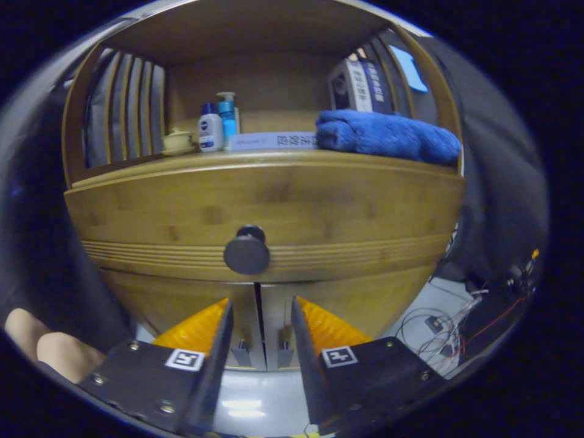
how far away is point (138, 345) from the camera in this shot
Approximately 5.1 cm.
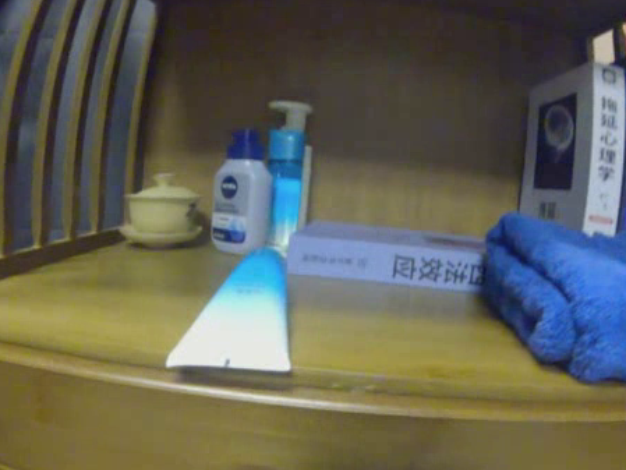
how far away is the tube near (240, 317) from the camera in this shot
Approximately 21.0 cm.
